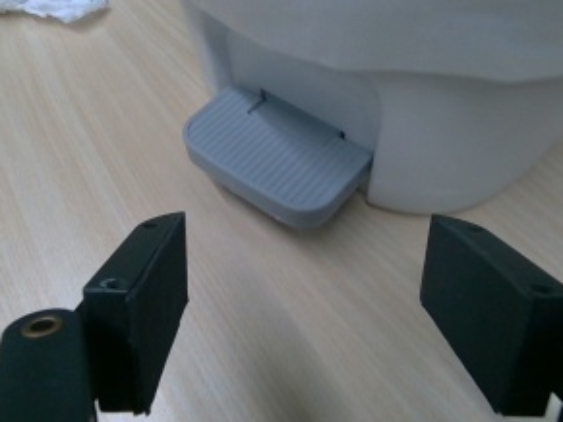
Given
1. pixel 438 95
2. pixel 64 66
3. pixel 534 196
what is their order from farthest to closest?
pixel 64 66
pixel 534 196
pixel 438 95

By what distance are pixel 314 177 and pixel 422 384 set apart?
77 mm

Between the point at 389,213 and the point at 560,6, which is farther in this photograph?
the point at 389,213

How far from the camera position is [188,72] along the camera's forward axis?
8.81 inches

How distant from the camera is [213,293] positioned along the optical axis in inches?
6.15

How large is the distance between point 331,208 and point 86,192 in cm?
11.1

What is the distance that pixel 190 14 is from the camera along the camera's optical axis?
0.511ft

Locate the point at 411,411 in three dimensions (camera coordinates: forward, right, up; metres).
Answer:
(0.134, 0.041, -0.063)

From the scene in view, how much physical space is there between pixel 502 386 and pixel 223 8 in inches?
4.19

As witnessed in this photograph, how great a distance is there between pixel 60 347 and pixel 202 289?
0.323 ft

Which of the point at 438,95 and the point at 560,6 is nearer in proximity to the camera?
the point at 560,6

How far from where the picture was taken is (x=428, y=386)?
0.452ft

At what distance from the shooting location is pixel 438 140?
0.13 m

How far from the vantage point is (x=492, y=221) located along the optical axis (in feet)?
0.56

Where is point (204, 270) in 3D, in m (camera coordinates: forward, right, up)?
(0.161, -0.030, -0.023)

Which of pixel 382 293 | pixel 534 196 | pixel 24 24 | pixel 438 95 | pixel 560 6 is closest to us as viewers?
pixel 560 6

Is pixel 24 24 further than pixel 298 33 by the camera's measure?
Yes

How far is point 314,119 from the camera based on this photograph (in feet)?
0.53

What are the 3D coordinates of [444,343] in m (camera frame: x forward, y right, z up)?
(0.145, 0.055, -0.045)

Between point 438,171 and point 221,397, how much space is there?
10.4 centimetres

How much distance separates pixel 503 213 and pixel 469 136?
60 millimetres

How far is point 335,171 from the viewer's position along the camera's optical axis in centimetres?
14.8

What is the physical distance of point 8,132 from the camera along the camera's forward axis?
0.20 meters
